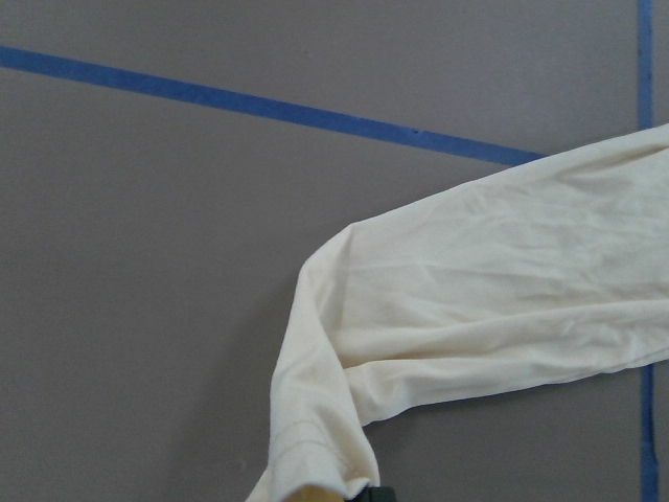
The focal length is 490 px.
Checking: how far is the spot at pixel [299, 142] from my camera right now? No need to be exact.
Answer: The spot at pixel [299, 142] has a depth from the camera of 23 centimeters.
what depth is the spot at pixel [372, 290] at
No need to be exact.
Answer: The distance between the lens and the spot at pixel [372, 290] is 22 centimeters.
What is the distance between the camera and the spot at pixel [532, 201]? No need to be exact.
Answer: The camera sees the spot at pixel [532, 201] at a depth of 25 centimeters.
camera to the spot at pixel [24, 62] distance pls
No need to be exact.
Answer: The depth of the spot at pixel [24, 62] is 21 centimeters.
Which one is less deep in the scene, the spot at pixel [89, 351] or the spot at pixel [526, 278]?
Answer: In the comparison between the spot at pixel [89, 351] and the spot at pixel [526, 278], the closer to the camera is the spot at pixel [89, 351].
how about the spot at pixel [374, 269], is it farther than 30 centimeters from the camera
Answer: No.
